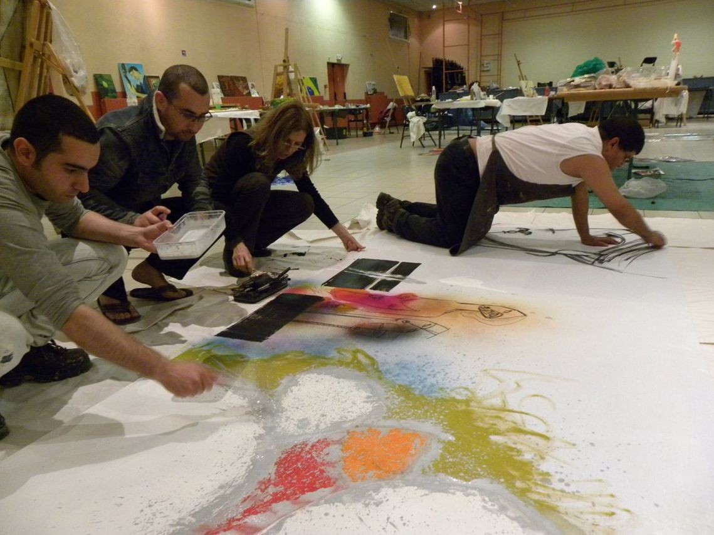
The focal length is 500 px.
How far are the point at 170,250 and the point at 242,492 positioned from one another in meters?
0.88

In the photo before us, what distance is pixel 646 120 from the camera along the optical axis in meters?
10.1

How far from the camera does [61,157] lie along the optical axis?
1.11 meters

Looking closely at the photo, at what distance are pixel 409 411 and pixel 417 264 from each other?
3.73 feet

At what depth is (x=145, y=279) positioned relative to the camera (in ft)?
6.82

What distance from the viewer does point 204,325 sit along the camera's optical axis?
180 centimetres

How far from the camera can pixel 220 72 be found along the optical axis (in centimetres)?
820

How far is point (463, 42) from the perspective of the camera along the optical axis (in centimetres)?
1455

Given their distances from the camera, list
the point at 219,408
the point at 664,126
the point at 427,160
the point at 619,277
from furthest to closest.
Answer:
the point at 664,126 > the point at 427,160 > the point at 619,277 > the point at 219,408

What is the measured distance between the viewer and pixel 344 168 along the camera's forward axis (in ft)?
19.7

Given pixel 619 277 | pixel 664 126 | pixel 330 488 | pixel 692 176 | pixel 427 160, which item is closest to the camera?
pixel 330 488

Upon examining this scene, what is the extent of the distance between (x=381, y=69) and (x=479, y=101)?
8.19 m

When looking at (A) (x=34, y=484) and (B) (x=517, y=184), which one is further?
(B) (x=517, y=184)

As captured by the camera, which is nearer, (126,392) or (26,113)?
(26,113)

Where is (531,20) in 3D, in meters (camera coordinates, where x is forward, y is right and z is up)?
(12.97, 4.55, 6.45)

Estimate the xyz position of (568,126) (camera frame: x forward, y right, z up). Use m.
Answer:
(2.13, 0.91, 0.61)

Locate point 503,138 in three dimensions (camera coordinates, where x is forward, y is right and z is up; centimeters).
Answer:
(224, 66, 58)

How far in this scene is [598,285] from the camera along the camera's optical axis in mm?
1917

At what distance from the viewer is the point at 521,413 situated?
119 centimetres

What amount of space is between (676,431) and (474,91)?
601 cm

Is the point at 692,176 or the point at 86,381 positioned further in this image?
the point at 692,176

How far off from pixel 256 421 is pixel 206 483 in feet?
0.71

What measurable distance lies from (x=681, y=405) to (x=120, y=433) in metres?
1.35
